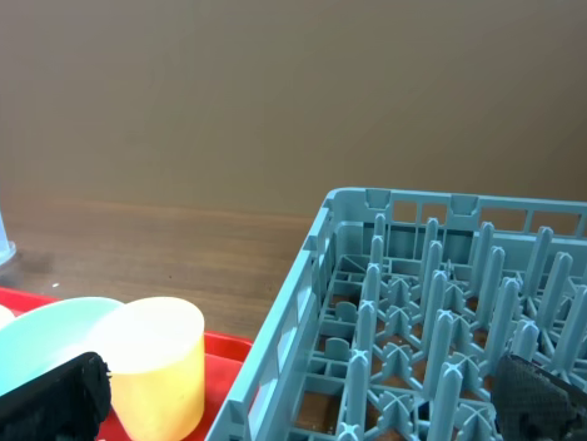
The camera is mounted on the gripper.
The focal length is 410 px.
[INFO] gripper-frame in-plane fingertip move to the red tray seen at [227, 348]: 6.8 cm to the left, 18.5 cm down.
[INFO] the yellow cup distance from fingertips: 21.0 cm.
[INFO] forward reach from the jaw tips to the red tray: 21.7 cm.
